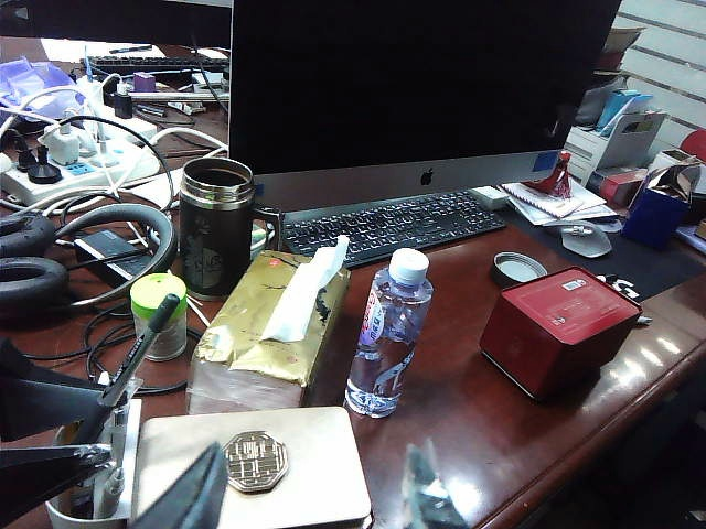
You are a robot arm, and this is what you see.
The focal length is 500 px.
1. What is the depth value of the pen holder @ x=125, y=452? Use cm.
Around 32.4 centimetres.
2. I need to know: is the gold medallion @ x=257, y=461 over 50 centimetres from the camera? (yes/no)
No
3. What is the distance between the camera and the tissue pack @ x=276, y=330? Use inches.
It's 17.3 inches away.
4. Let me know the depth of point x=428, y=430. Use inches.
Looks like 20.1 inches.
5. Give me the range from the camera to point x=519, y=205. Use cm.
Close to 99.4 centimetres.
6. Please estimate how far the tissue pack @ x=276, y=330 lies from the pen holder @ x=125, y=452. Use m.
Straight line: 0.153 metres.
